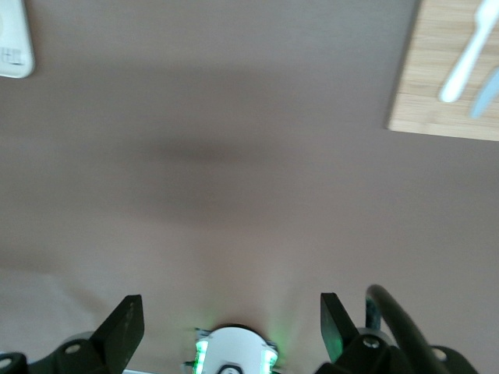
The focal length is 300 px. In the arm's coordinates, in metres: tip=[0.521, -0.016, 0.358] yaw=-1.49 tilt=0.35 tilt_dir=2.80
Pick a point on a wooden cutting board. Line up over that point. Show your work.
Wooden cutting board: pixel (444, 29)
Where the gripper would land: (273, 133)
Offset right in the image ≈ 0.222 m
Offset up in the image ≈ 0.146 m
Image right, in the arm's axes = (cos(yaw), sin(yaw)) = (cos(-1.49), sin(-1.49)) = (0.081, -0.997)
Image up, in the arm's axes = (-sin(yaw), cos(yaw)) = (0.997, 0.081)
Move = offset right * image right + offset up * image up = 0.222 * (0.081, -0.997) + 0.146 * (0.997, 0.081) = (0.164, -0.210) m
Goal = tip + move = (0.521, -0.016) + (0.164, -0.210) = (0.685, -0.226) m
Length of the move = sqrt(0.164^2 + (-0.210)^2) = 0.266 m
Lined up before moving (within 0.02 m)? 0.266 >= 0.02, so no
